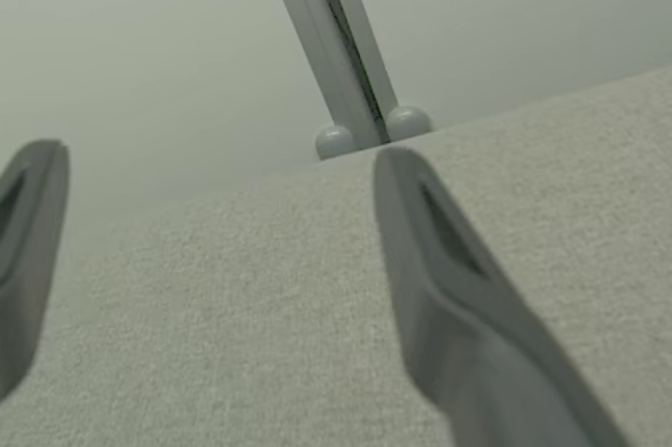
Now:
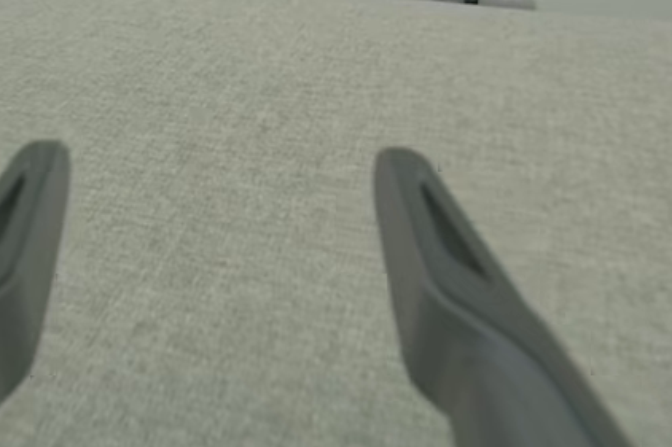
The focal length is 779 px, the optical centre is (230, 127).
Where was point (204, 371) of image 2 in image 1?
[254, 412]
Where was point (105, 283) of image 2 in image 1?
[191, 394]
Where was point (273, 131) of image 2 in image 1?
[252, 282]
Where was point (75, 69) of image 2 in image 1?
[126, 289]
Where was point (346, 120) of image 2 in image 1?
[290, 260]
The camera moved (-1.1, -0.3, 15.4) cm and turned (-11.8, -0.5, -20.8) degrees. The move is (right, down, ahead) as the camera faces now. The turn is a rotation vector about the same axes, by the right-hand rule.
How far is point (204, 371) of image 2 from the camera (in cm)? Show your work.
In image 1: (254, 412)
Lens distortion: small
With the camera's turn undone = (254, 412) rotated by (11.8, 0.5, 20.8) degrees = (190, 236)
Shift in y = 236 - 371 = -135 px
Pixels from centre = 236 - 127 = 109 px
Depth = (focal length * move down - pixels from centre * move ahead) / shift = (779 * (-0.3) - 109 * 15.4) / (-135) = (-233.7 - 1678.6) / (-135) = -1912.3 / (-135) = 14.2 cm
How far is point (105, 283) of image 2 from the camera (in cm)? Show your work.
In image 1: (191, 394)
Lens distortion: small
With the camera's turn undone = (191, 394) rotated by (11.8, 0.5, 20.8) degrees = (139, 199)
Shift in y = 199 - 283 = -84 px
Pixels from centre = 199 - 127 = 72 px
Depth = (focal length * move down - pixels from centre * move ahead) / shift = (779 * (-0.3) - 72 * 15.4) / (-84) = (-233.7 - 1108.8) / (-84) = -1342.5 / (-84) = 16.0 cm
